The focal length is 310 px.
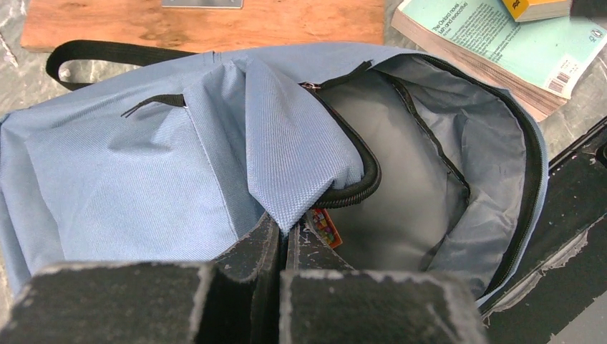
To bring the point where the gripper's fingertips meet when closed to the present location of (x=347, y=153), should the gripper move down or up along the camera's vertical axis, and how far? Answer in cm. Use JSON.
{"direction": "up", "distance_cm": 2.7}

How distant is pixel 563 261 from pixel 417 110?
0.694 ft

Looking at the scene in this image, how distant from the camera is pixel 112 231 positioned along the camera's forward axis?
0.731 feet

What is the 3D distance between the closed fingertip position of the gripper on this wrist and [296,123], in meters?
0.04

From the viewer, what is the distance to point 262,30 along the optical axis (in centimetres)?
36.2

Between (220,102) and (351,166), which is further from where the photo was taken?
(220,102)

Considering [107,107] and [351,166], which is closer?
[351,166]

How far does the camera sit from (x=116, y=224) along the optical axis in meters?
0.22

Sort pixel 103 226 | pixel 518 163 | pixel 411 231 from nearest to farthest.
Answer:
pixel 103 226 < pixel 518 163 < pixel 411 231

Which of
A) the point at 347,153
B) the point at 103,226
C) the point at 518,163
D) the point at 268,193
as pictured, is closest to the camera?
the point at 268,193

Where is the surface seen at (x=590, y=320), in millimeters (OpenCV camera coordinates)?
(280, 143, 298)

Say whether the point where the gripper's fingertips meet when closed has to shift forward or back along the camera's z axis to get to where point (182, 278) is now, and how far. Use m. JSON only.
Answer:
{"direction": "back", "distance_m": 0.116}

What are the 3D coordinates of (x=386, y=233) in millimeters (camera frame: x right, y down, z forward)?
(81, 58, 299)

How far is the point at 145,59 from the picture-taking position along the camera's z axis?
1.198 ft

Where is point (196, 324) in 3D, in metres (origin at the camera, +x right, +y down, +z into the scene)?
(-0.011, 0.015, 0.031)

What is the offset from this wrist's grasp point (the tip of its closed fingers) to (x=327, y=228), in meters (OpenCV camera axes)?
(0.029, 0.033, 0.140)

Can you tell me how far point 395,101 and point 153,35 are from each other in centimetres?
29.4

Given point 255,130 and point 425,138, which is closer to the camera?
point 255,130

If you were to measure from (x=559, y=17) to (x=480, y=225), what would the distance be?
0.27 metres

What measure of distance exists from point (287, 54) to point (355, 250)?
0.20 meters

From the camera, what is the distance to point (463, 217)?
268 mm

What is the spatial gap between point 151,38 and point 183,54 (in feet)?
0.16

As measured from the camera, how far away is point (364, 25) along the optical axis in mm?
357

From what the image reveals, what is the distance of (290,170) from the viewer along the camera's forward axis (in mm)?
129

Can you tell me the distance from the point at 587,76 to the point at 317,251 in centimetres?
43.1

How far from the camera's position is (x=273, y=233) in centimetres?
10.2

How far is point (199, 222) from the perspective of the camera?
209 millimetres
